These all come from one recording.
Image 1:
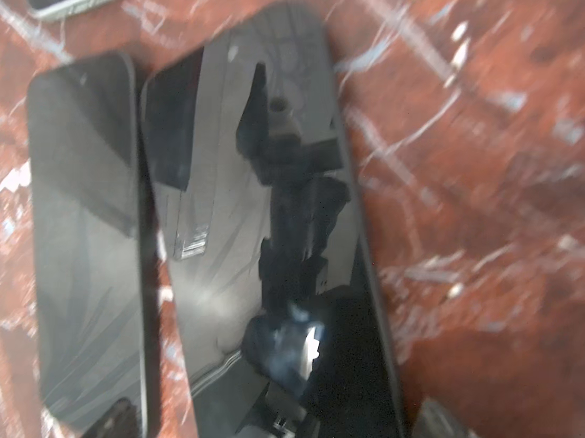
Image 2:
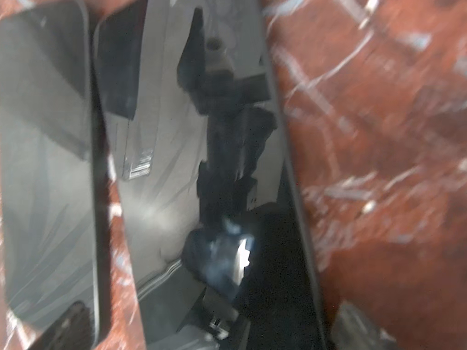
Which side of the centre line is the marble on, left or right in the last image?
Right
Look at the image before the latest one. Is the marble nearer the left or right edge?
Right
